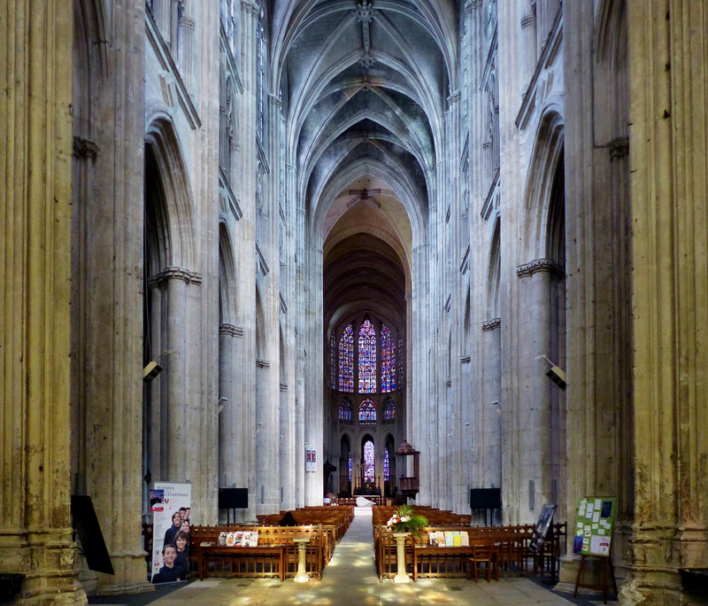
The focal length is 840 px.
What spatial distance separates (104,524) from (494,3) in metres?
19.9

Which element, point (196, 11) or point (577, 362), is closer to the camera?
point (577, 362)

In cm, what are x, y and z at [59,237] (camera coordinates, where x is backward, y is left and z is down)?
(-984, 346, -76)

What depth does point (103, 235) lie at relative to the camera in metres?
13.8

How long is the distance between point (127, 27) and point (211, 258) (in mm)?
7462

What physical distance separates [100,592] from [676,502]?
8.41 metres

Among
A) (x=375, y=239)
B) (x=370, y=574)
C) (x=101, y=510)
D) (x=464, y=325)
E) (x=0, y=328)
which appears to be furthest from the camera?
(x=375, y=239)

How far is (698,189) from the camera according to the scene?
10062mm

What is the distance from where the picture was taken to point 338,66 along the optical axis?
43625mm

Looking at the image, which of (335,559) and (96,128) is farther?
(335,559)

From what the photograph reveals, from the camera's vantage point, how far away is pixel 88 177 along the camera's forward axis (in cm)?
1375

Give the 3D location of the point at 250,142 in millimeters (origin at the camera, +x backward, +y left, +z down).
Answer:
(-27516, 3420, -5283)

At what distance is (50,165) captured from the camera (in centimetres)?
980

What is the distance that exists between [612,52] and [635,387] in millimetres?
6192

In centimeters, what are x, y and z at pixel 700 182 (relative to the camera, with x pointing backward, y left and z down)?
(-1005, -416, -145)

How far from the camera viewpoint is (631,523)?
1283 cm

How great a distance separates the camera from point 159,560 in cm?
1460

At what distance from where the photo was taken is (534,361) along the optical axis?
20000mm

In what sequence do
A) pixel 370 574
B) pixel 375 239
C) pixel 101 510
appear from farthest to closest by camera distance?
pixel 375 239, pixel 370 574, pixel 101 510

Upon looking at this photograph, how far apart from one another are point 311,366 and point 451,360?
18.7 m

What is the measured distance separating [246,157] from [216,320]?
26.0ft

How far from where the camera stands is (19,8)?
32.0 feet

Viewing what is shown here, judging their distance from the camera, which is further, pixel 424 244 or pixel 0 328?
pixel 424 244
